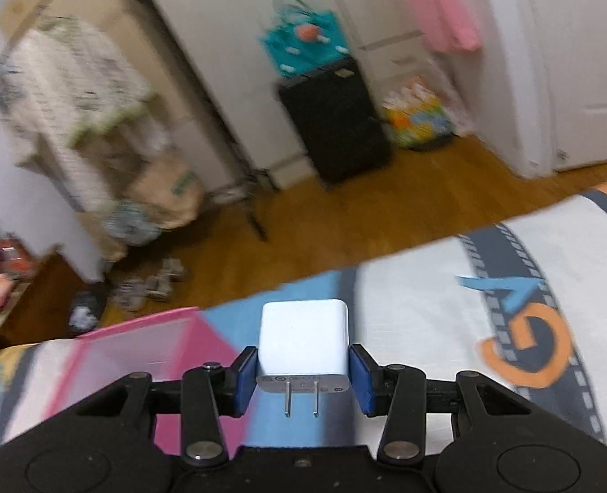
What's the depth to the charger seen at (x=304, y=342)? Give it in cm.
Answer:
12.5 cm.
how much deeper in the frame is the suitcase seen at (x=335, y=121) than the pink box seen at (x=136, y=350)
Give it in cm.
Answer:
98.2 cm.
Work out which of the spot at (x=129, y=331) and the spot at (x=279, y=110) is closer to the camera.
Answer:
The spot at (x=129, y=331).
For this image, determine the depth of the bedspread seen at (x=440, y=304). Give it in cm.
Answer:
28.3 cm.
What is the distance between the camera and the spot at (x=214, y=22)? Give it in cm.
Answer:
117.9 cm.
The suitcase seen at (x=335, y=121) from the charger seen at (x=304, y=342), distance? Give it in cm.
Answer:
131.7 cm.
